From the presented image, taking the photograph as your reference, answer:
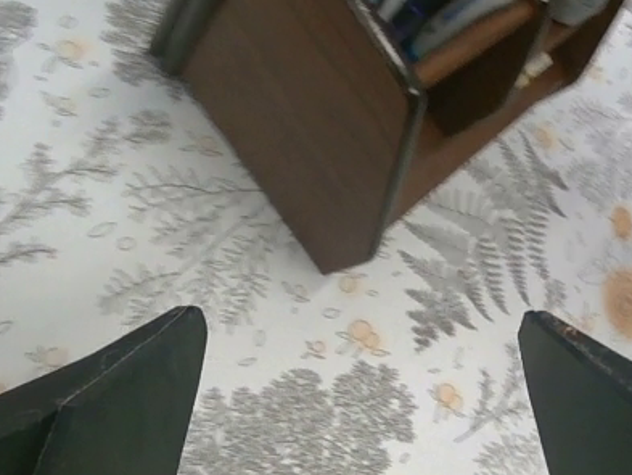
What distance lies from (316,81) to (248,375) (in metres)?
0.138

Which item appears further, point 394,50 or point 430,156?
point 430,156

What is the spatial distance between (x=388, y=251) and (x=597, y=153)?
182 mm

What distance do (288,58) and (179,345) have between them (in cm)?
13.3

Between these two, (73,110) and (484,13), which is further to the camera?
(73,110)

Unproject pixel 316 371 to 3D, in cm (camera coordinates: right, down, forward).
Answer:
(0.0, 6.4, 30.4)

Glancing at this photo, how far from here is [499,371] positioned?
34.5 cm

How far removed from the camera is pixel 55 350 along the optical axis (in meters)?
0.263

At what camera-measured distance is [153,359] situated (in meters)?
0.119

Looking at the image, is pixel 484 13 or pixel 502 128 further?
pixel 502 128

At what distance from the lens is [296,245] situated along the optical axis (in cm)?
31.4

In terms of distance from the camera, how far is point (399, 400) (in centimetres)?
31.8

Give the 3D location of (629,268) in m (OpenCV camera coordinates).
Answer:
(0.208, 0.020, 0.402)

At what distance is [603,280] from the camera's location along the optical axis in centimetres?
39.0

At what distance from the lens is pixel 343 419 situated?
30.4cm

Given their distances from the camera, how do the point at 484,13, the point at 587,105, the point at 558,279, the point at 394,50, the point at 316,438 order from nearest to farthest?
the point at 394,50
the point at 484,13
the point at 316,438
the point at 558,279
the point at 587,105

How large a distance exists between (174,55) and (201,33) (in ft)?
0.088

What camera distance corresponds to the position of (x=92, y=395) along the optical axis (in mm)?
95

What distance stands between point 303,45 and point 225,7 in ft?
0.142

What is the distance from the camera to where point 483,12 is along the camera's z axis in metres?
0.233

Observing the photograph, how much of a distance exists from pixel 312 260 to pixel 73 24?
0.153 metres

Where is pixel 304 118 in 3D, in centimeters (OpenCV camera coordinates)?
(-0.4, -4.6, 24.6)

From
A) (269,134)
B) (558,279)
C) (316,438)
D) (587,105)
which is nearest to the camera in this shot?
(269,134)
